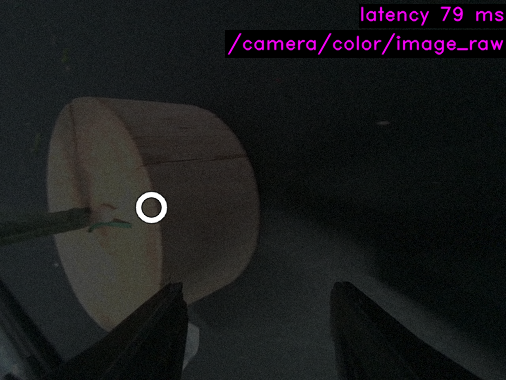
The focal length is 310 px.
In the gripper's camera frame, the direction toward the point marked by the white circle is up.
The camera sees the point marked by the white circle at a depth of 9 cm.
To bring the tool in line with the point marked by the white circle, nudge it left.
